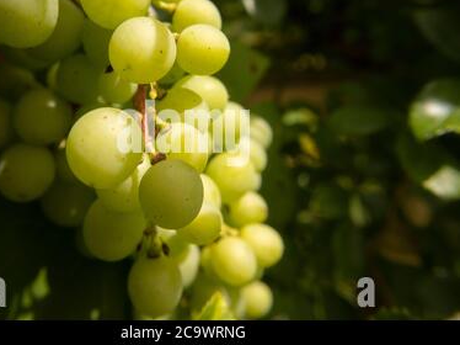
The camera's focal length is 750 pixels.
Operator: Looking at the green grape at (103, 147), how wide is it? Report lengths in millimetres. No need to be exact.
Robot: 18 mm
Operator: Camera distance of the green grape at (103, 147)?
[A] 346 mm
[B] 162 mm
Robot: [B]
